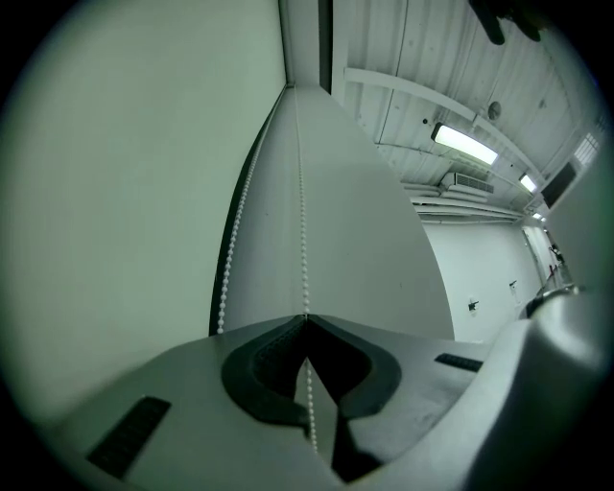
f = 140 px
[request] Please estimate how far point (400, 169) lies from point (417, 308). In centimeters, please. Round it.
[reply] 199 cm
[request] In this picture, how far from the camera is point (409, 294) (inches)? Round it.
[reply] 5 in
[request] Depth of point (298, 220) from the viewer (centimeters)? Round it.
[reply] 16 cm
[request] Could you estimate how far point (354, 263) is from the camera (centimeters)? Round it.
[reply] 14 cm
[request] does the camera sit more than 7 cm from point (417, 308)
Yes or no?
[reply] Yes
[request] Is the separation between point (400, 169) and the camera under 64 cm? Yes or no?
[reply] No
